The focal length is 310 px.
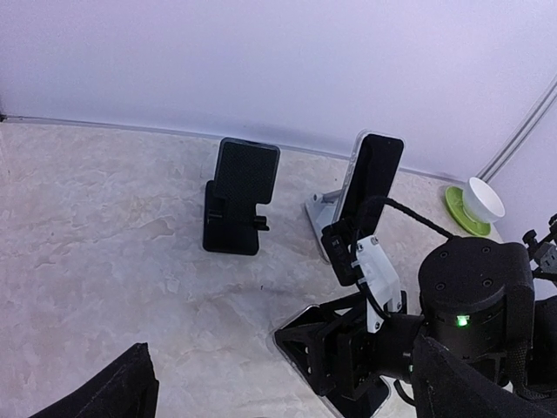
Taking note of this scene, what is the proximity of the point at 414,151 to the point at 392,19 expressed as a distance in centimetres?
33.0

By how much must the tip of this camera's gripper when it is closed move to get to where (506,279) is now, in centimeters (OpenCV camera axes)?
(11.8, -1.4, 3.4)

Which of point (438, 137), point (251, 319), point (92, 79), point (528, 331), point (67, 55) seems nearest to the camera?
point (528, 331)

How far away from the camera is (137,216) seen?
1.183 ft

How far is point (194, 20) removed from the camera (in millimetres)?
375

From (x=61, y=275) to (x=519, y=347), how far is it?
40.9 centimetres

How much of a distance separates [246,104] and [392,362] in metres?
0.44

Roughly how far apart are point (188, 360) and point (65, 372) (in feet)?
0.42

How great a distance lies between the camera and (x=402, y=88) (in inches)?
20.51

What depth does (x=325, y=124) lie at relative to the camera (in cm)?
56.4

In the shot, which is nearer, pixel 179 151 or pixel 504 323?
pixel 504 323

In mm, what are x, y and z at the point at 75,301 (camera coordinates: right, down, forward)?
(-215, 97, 265)

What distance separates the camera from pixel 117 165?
400 mm

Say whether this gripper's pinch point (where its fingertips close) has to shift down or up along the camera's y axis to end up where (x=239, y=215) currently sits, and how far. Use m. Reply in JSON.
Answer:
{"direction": "up", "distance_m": 0.044}

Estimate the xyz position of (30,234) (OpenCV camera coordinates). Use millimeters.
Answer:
(-301, 30, 286)

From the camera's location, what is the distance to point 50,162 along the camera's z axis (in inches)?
14.15

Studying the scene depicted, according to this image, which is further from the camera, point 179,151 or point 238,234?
point 179,151

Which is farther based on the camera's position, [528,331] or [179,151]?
[179,151]

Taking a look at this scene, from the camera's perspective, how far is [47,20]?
0.30 meters

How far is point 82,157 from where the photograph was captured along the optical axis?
1.267ft

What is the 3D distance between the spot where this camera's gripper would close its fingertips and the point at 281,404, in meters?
0.23

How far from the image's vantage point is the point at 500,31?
0.42 metres

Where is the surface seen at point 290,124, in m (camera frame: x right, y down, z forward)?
(0.020, -0.156, 0.553)

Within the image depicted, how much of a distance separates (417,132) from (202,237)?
1.659 feet

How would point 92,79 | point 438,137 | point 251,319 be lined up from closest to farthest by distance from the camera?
point 251,319
point 92,79
point 438,137

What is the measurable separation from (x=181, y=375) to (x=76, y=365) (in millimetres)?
108

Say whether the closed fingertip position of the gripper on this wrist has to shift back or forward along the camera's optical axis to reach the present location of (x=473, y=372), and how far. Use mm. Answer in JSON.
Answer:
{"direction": "back", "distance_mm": 29}
